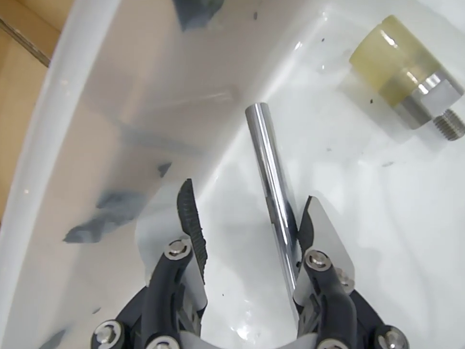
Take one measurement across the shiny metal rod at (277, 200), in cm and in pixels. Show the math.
Actual size ≈ 9.3 cm
Edge pixels: (255, 103), (293, 265)
Size in pixels = √((293 − 255)² + (265 − 103)²) = 166 px
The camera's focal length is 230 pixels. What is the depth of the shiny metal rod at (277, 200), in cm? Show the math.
Depth = focal length × actual size / size in pixels = 230 × 9.3 / 166 = 12.9 cm
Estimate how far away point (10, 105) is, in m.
0.225
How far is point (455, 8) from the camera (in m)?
0.101
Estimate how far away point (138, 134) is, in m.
0.092
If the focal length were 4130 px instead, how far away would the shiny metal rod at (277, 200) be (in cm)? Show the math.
Depth = focal length × actual size / size in pixels = 4130 × 9.3 / 166 = 231.4 cm
